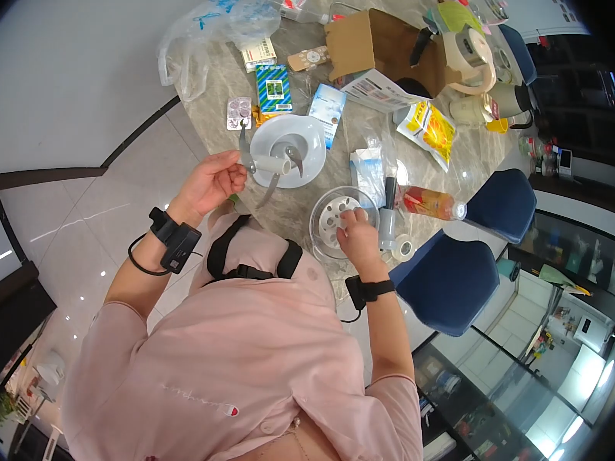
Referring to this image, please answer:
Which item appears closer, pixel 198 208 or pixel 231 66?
pixel 198 208

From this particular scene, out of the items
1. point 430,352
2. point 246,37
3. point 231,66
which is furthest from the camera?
point 430,352

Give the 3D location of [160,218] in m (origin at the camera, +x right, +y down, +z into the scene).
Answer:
(-0.218, -0.019, 0.303)

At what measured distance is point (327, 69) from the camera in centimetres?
48.2

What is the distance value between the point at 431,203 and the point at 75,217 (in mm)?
1693

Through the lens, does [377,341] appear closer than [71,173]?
Yes

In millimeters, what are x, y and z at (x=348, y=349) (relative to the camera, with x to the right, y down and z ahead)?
(53, 150, 269)

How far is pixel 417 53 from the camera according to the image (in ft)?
1.122

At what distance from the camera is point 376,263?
435mm

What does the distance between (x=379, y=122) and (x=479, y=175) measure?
0.510 metres

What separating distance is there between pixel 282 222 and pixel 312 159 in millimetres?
158

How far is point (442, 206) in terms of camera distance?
19.42 inches

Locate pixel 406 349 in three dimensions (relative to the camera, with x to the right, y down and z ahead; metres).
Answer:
(0.182, 0.211, 0.360)

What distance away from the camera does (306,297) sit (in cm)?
34.0

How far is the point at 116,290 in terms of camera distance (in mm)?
258

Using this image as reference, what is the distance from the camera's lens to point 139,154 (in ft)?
3.114

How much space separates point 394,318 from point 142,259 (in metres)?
0.429

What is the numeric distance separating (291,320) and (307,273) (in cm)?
14.5

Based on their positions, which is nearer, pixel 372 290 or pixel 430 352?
pixel 372 290

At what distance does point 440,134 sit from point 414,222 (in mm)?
269

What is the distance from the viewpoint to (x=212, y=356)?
0.624 ft

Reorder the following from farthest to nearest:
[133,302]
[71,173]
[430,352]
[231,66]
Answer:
[430,352] → [71,173] → [231,66] → [133,302]

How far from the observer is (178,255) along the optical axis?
0.282 meters
